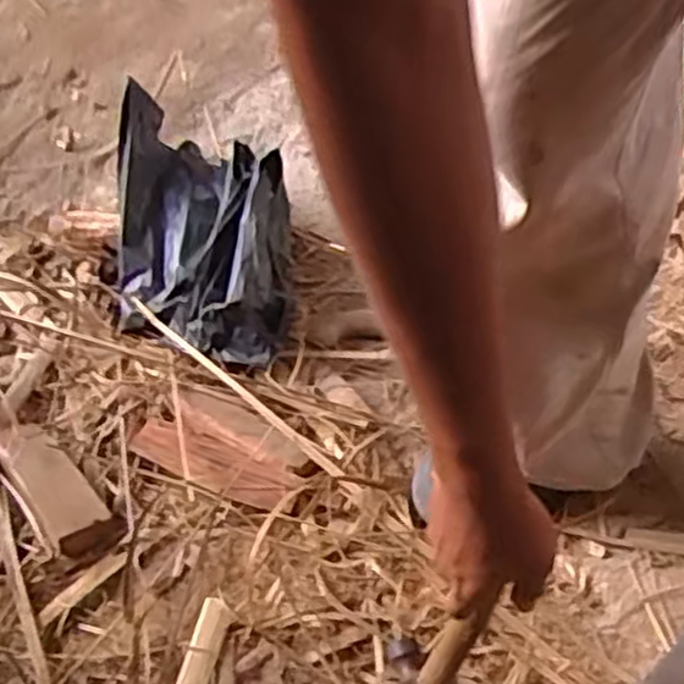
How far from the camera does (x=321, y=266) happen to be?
44.71 inches

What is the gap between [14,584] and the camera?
33.72 inches

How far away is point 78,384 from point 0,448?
13.0cm

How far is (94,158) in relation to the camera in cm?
134.6

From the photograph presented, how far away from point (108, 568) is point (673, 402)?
0.652 meters

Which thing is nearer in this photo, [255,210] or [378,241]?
[378,241]

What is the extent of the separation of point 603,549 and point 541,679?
170 mm

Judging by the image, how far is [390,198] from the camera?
1.240 ft

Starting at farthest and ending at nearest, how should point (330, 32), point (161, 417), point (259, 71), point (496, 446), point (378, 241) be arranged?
point (259, 71) → point (161, 417) → point (496, 446) → point (378, 241) → point (330, 32)

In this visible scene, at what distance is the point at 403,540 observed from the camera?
33.73 inches

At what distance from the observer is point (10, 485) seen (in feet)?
3.065

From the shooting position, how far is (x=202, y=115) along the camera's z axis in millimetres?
1338

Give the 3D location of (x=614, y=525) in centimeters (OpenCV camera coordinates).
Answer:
(28.6, 19.3, 87.8)

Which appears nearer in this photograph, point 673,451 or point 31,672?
point 31,672

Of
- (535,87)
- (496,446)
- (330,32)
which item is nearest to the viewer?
(330,32)

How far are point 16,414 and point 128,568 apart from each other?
255 millimetres

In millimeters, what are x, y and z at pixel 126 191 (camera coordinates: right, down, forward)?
(-269, -182, 1123)

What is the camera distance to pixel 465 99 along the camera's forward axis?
37.2cm

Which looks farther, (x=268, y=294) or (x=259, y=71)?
(x=259, y=71)

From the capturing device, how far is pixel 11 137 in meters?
1.391

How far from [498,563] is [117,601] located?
471 millimetres

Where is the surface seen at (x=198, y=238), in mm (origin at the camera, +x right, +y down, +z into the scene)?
(-179, -124, 1114)

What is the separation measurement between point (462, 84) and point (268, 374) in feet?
2.217
